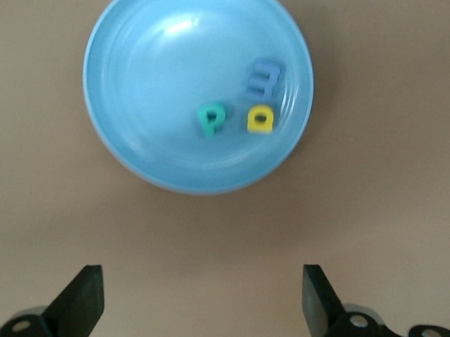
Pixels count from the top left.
The in-plane displacement between the gripper axis and the blue plate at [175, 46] amounts to 3.4 centimeters left and 13.6 centimeters up.
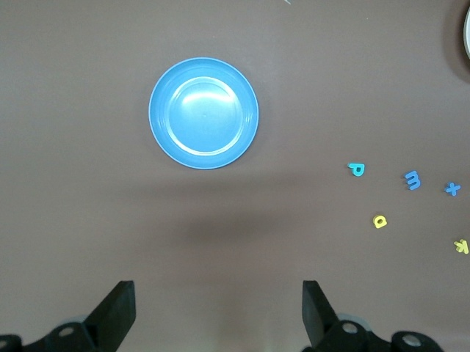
The in-plane displacement between the gripper axis and the blue plate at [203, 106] amounts to 5.4 centimeters left and 16.5 centimeters up.
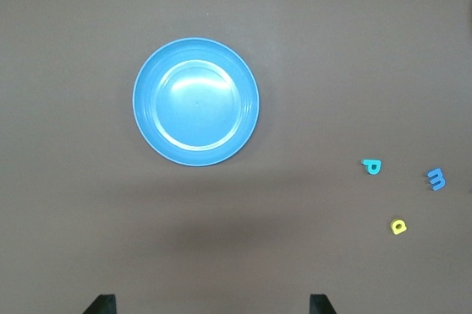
The in-plane displacement between the gripper axis and the blue plate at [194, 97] amounts to 5.4 centimeters left and 15.9 centimeters up.
